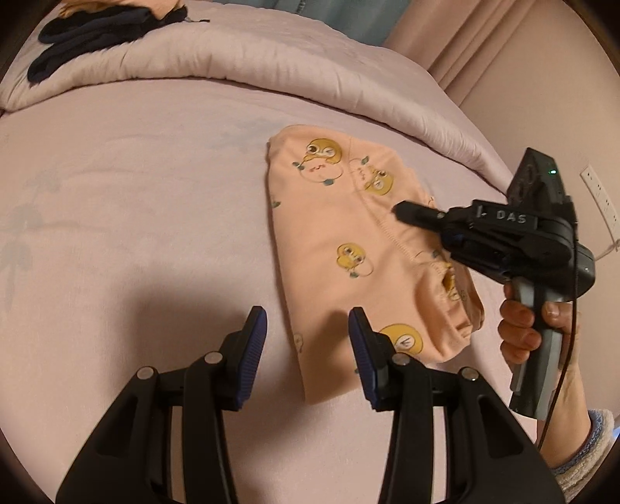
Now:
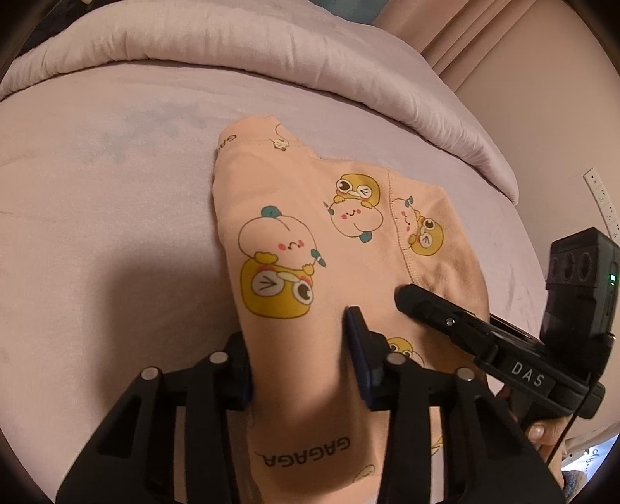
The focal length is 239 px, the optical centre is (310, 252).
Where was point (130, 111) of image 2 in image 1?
[238, 118]
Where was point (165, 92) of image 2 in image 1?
[258, 108]
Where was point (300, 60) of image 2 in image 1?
[344, 93]
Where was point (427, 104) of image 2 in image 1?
[432, 122]
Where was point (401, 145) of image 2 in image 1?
[414, 153]
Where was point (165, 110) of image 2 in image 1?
[264, 121]
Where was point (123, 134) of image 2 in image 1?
[241, 132]
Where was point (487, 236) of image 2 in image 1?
hidden
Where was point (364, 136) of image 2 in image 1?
[389, 147]
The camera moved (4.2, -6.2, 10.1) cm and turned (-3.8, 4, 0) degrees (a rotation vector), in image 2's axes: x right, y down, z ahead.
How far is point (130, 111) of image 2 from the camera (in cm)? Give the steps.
Same point in image 1: (238, 118)
Lens distortion: too large to triangulate
Depth ≈ 12.3 cm
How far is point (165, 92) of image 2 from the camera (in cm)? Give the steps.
Same point in image 1: (258, 108)
Lens distortion: too large to triangulate
Depth ≈ 14.5 cm
